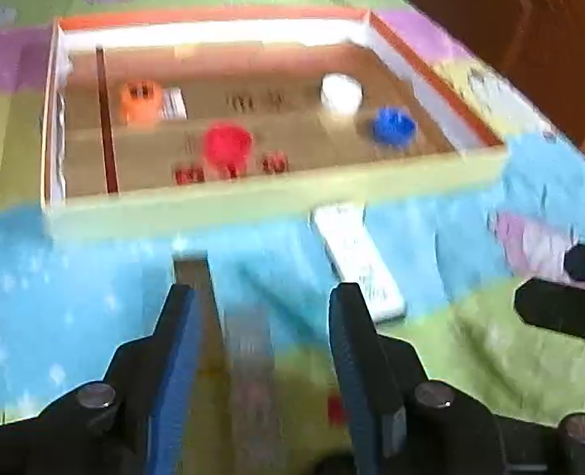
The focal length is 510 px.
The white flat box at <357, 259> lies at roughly 27 cm from the camera.
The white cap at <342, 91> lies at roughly 37 cm from the camera.
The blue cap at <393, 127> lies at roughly 36 cm from the camera.
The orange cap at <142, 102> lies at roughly 32 cm from the camera.
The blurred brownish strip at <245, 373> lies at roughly 21 cm from the camera.
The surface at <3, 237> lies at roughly 25 cm from the camera.
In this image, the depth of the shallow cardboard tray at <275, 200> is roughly 28 cm.
